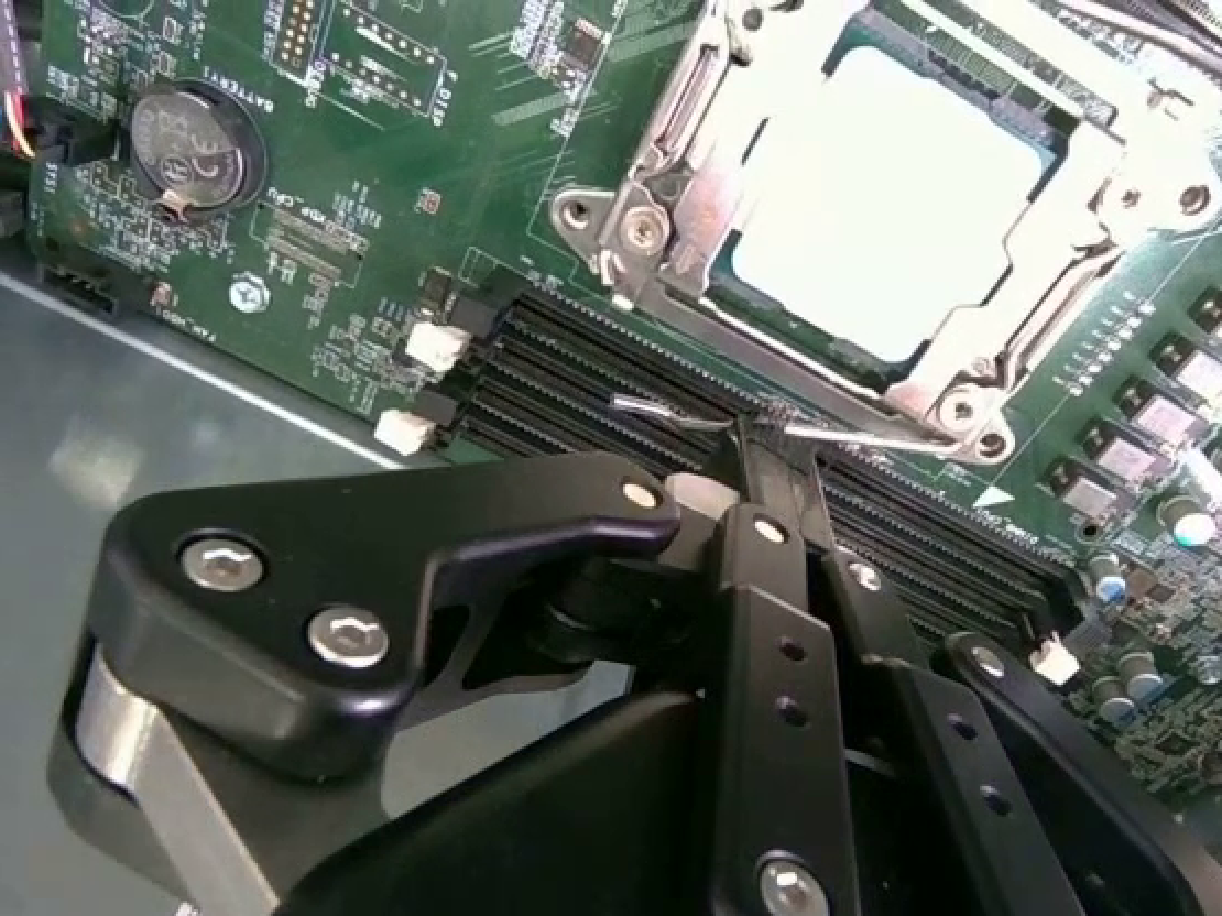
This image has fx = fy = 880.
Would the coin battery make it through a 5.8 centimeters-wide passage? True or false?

true

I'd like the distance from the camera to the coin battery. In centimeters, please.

15.4 centimeters

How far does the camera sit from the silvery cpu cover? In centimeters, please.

14.9 centimeters

